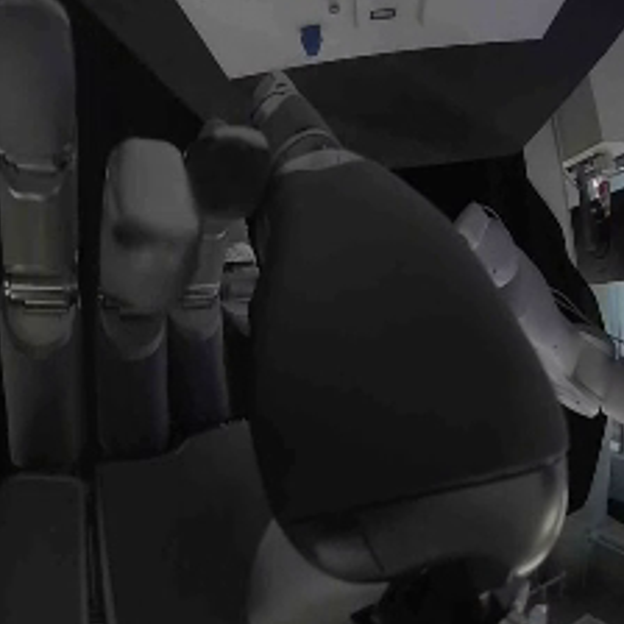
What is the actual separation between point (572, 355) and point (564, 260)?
105.4 centimetres

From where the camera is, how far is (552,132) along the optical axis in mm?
1540

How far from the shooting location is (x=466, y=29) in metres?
0.32

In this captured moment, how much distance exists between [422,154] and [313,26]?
0.43 m

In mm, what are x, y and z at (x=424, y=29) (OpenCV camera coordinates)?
(122, -226, 327)

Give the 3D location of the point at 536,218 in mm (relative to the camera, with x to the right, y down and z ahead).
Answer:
(957, -270, 1416)

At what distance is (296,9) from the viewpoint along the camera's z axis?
295 millimetres

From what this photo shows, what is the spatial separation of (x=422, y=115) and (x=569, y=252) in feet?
4.54

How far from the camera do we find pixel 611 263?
1.40 m

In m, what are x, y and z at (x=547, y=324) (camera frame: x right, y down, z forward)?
(0.388, 0.035, 0.562)

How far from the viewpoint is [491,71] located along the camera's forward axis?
40.9 centimetres

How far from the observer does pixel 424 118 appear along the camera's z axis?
1.776 feet

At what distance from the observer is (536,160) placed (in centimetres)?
149.9

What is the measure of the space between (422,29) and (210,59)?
0.24 meters

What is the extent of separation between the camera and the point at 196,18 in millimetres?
291

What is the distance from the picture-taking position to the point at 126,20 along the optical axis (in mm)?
283
